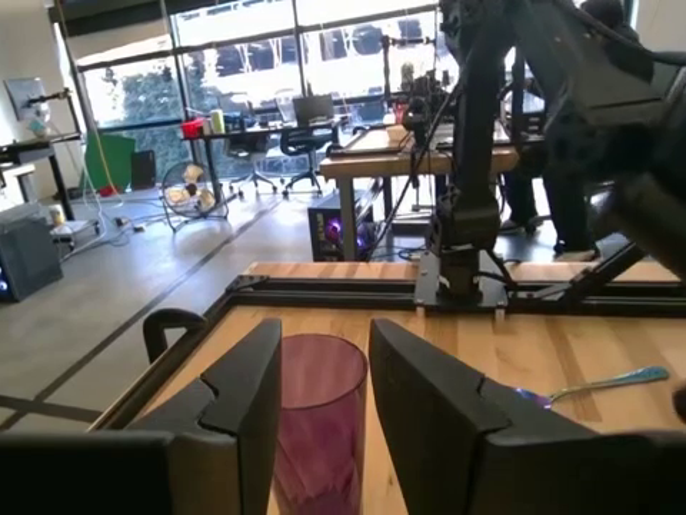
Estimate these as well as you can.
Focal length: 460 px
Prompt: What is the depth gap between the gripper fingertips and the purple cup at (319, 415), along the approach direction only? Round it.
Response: 6 in.

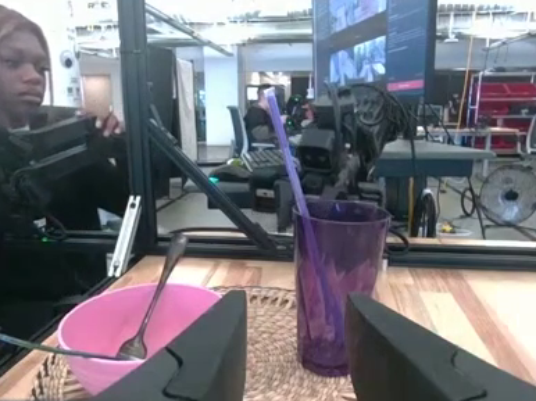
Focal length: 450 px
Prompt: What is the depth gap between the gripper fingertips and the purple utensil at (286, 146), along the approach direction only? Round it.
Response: 11 in.

